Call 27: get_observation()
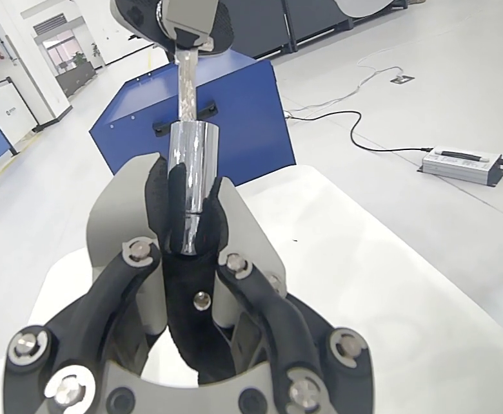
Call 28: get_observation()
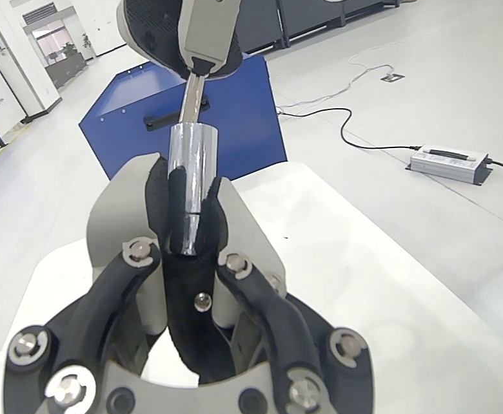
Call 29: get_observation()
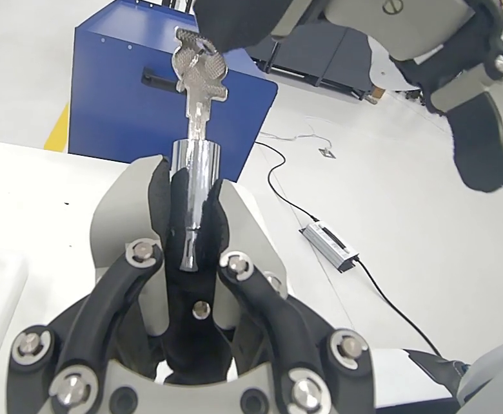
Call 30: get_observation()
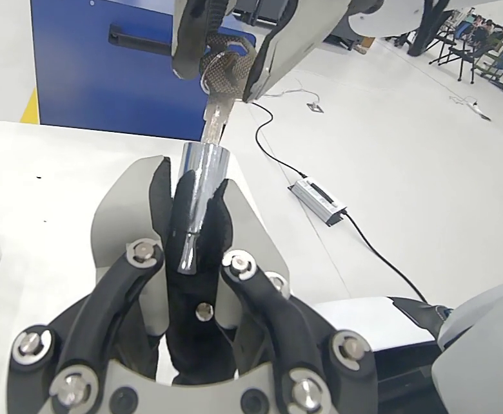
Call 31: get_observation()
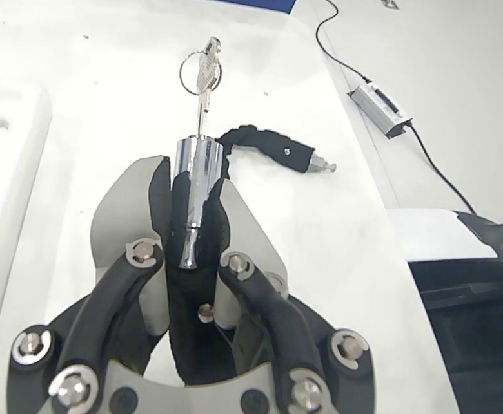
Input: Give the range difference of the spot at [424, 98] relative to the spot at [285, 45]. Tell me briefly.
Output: Roughly 127.9 centimetres farther from the camera.
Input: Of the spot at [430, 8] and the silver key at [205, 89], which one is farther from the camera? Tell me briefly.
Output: I'd go with the spot at [430, 8].
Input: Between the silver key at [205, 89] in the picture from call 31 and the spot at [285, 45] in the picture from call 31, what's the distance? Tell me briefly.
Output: Roughly 42.5 centimetres.
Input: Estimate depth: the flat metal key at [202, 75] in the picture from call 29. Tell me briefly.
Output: The depth is 13.0 centimetres.
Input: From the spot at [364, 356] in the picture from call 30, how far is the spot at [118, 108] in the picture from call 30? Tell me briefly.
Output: Straight line: 63.4 centimetres.
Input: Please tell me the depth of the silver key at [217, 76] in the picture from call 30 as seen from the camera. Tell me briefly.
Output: The depth is 11.3 centimetres.
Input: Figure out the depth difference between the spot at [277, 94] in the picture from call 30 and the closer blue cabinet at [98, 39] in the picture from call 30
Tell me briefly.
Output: Roughly 211.7 centimetres.
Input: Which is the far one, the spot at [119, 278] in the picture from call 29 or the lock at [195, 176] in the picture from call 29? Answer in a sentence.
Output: The lock at [195, 176] in the picture from call 29 lies farther out.
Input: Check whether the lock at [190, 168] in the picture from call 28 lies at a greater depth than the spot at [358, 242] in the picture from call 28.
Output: No
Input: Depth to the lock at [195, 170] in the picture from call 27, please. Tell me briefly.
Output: It's roughly 11.5 centimetres from the lens.
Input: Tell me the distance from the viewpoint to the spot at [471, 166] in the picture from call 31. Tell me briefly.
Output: 163.7 centimetres or so.
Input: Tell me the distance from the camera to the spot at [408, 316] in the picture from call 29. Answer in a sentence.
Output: The camera is 160.9 centimetres from the spot at [408, 316] in the picture from call 29.
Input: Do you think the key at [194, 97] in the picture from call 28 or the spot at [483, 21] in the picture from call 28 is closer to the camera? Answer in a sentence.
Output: It looks like the key at [194, 97] in the picture from call 28 is nearer.
